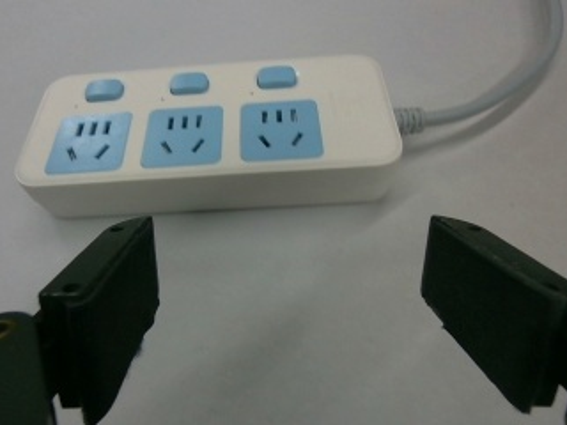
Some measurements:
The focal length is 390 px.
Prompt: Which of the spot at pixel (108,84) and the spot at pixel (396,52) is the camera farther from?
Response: spot at pixel (396,52)

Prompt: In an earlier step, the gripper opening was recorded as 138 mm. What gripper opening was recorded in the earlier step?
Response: 138 mm

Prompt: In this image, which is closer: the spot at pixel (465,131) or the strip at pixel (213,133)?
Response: strip at pixel (213,133)

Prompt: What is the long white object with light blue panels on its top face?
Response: A power strip

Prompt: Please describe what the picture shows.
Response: A white power strip with three light blue socket panels and matching switches lies on a pale surface, with its cable leading off to the right and two dark gripper fingers in the foreground.

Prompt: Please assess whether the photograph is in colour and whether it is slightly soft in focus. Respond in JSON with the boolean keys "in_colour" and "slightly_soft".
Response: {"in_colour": true, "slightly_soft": true}

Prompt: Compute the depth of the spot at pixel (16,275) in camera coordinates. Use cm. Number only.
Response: 16.5

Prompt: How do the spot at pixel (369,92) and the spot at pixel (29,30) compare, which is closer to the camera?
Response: spot at pixel (369,92)

